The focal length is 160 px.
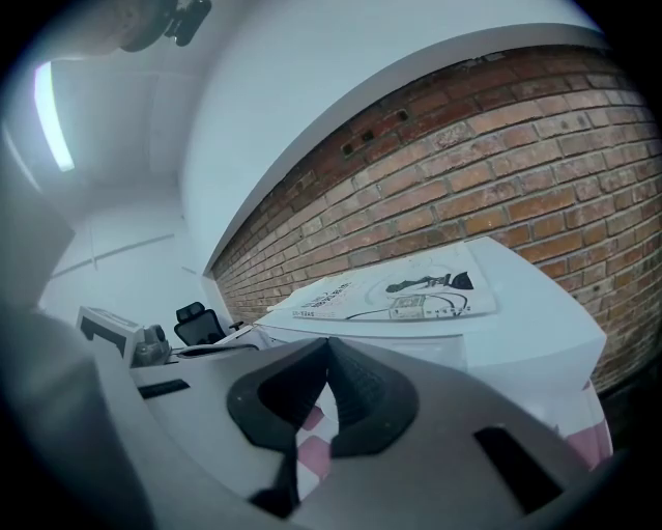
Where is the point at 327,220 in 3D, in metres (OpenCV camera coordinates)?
(-0.012, -0.165, 0.563)

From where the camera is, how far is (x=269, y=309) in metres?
0.34

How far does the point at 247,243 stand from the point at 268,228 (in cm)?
31.4

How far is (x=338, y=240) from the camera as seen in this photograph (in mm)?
566

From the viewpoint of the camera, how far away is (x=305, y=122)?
335 millimetres

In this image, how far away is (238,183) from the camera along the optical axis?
1.960ft

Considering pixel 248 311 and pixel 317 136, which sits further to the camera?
pixel 248 311

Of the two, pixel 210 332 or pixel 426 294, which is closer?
pixel 426 294

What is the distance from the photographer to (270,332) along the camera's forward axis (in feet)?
0.90

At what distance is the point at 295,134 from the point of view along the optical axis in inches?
14.33

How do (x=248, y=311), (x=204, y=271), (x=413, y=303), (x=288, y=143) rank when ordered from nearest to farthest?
(x=413, y=303) < (x=288, y=143) < (x=248, y=311) < (x=204, y=271)

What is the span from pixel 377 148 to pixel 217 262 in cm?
194.1

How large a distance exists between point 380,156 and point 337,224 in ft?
0.87

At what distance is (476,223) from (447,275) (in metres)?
0.32

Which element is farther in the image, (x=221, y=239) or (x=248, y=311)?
(x=248, y=311)

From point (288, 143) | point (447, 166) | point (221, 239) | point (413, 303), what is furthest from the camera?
point (221, 239)

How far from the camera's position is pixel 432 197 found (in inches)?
13.79

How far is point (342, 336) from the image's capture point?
0.517 ft

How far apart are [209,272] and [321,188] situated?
2201 millimetres

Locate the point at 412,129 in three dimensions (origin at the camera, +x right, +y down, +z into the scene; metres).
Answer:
(0.221, -0.365, 0.310)

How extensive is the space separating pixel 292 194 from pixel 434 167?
0.53 meters

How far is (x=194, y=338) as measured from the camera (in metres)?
1.28

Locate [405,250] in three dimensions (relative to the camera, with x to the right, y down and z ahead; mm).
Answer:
(222, -42, 437)
